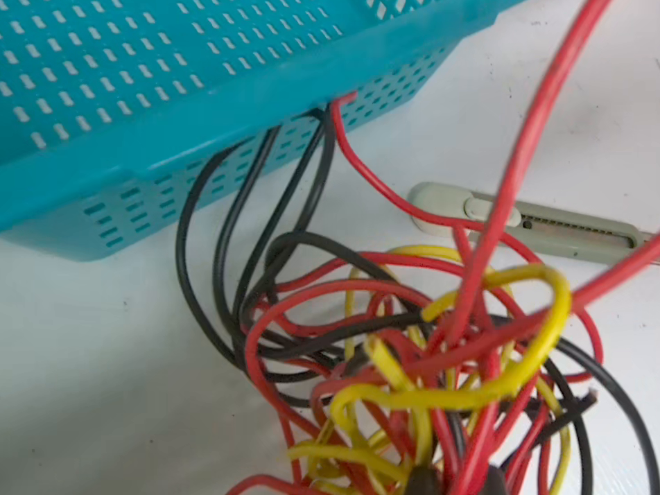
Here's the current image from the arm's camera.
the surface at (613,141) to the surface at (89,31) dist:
0.320m
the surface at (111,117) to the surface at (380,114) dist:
0.130m
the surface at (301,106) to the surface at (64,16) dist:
0.191m
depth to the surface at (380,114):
0.267m
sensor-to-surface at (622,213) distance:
0.268m
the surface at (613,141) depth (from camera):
0.291m
